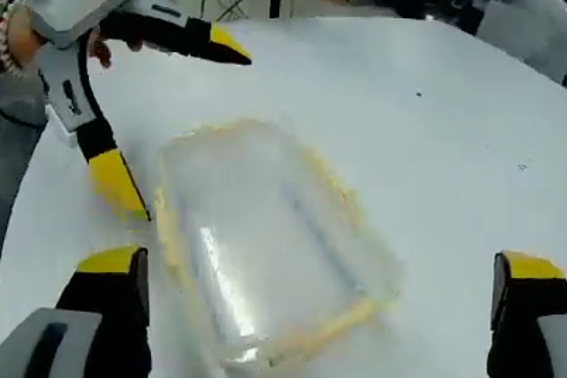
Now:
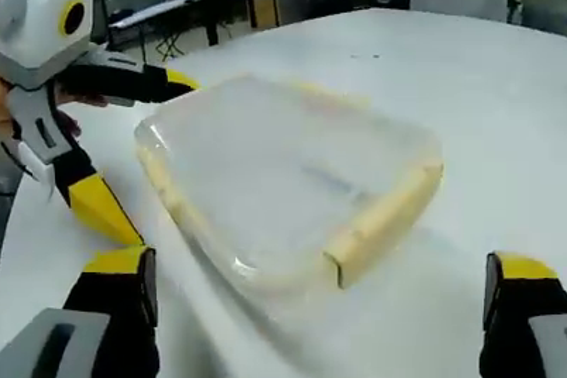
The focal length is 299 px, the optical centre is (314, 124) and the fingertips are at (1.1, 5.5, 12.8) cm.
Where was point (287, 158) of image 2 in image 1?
[291, 215]
